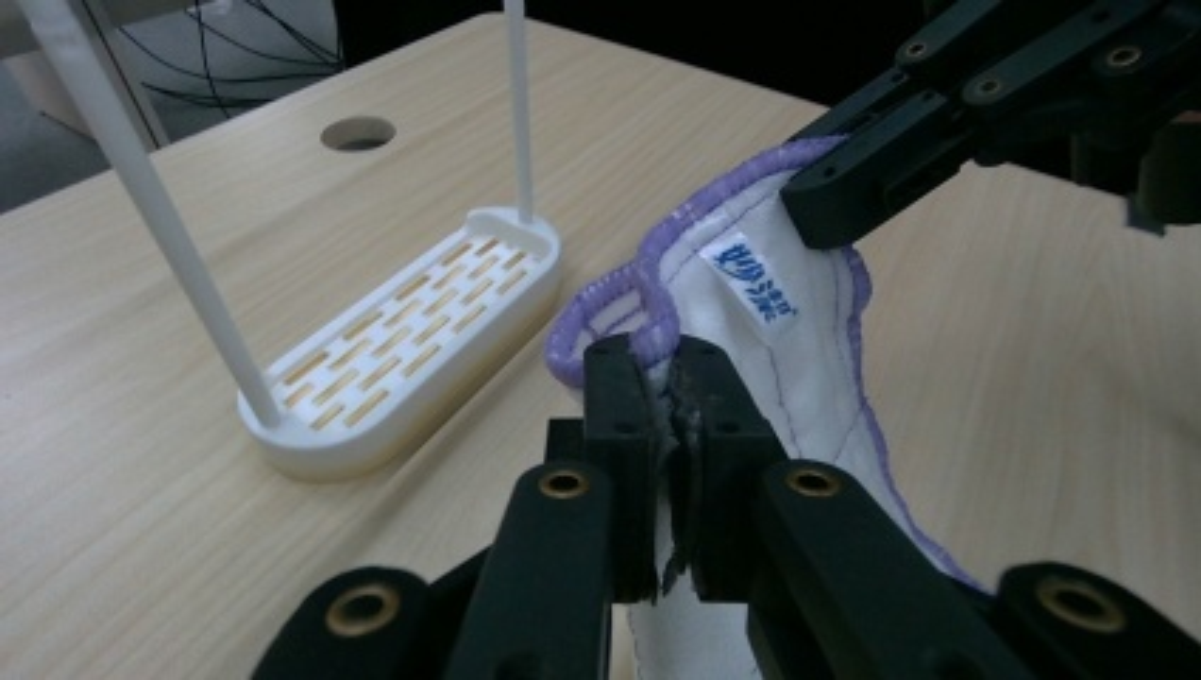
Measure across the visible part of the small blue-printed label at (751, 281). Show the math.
Actual size ≈ 2.4 cm
Edges: (720, 239), (786, 328)
Size in pixels = √((786 − 720)² + (328 − 239)²) = 111 px
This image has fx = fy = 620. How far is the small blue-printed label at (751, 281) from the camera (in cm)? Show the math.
Depth = focal length × actual size ÷ size in pixels = 620 × 2.4 ÷ 111 = 13.4 cm
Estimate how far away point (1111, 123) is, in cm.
12.6
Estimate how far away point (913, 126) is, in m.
0.14
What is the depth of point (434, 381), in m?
0.25
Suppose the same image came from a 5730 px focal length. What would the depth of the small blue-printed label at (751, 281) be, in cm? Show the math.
Depth = focal length × actual size ÷ size in pixels = 5730 × 2.4 ÷ 111 = 123.9 cm
